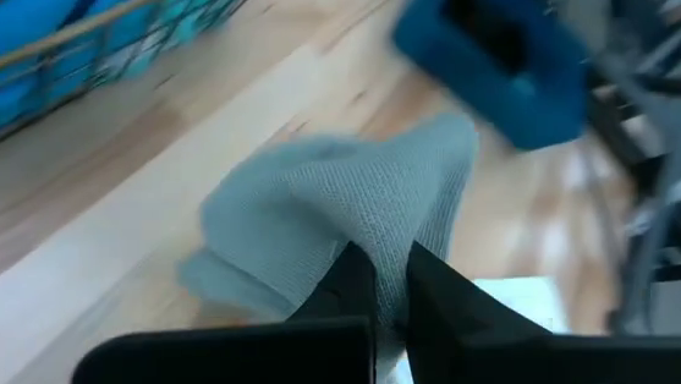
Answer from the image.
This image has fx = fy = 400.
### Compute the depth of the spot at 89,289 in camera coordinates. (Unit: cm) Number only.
23.8

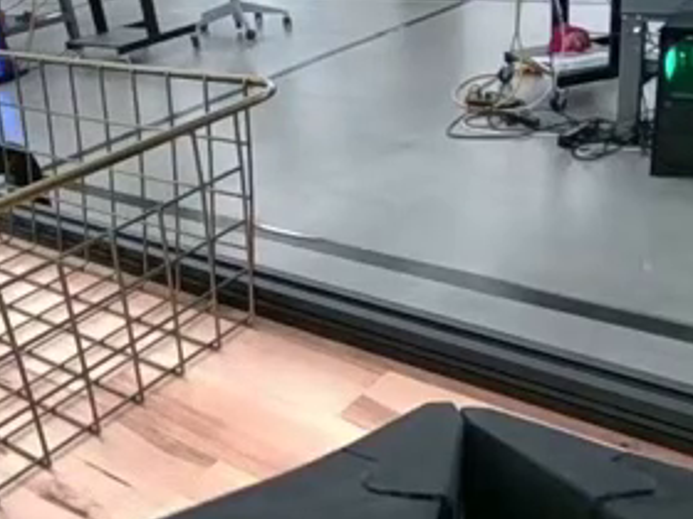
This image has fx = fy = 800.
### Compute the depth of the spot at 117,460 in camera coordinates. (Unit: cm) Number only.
33.0

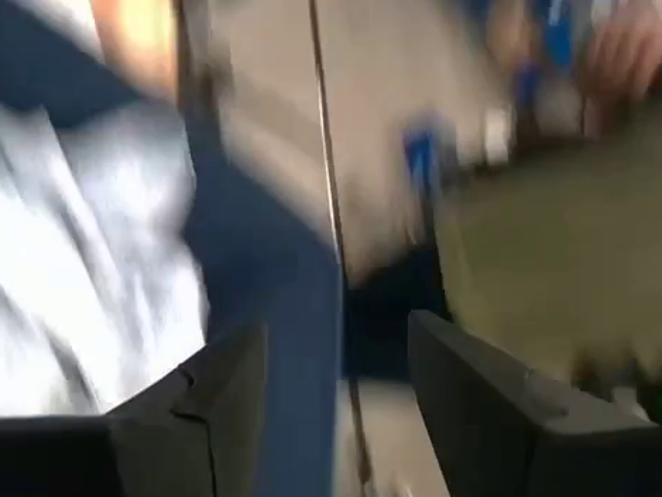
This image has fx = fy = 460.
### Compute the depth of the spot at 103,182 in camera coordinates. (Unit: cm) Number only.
24.3

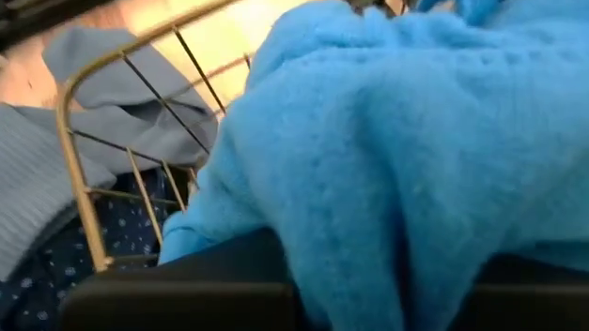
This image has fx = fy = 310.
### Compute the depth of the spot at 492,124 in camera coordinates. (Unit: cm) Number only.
5.3

